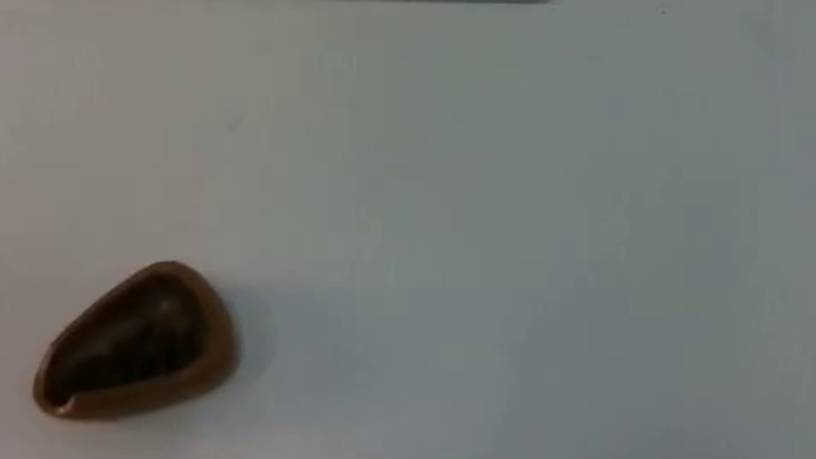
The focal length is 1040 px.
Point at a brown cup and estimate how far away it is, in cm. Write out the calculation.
Pixel: (154, 345)
Edges: (102, 299), (157, 408)
Size in pixels = sqrt((157 - 102)^2 + (408 - 299)^2) = 122 px
True size: about 6.3 cm
Distance from the camera = focal length * true size / size in pixels = 1040 * 6.3 / 122 = 53.7 cm
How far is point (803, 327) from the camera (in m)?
0.523
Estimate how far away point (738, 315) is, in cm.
52.8
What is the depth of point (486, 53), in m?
0.647
